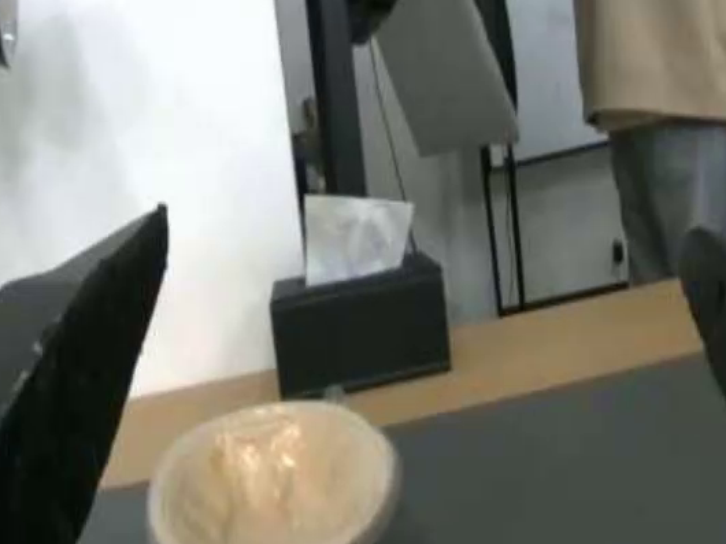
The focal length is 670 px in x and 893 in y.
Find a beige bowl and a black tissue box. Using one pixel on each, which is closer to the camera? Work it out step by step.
Beige bowl: at (273, 499), depth: about 48.4 cm
Black tissue box: at (369, 332), depth: about 75.7 cm
Compare the depths: 48.4 < 75.7
Closer to the camera: beige bowl
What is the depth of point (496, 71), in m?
1.901
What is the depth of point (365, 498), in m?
0.413
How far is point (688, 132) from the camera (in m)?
1.277
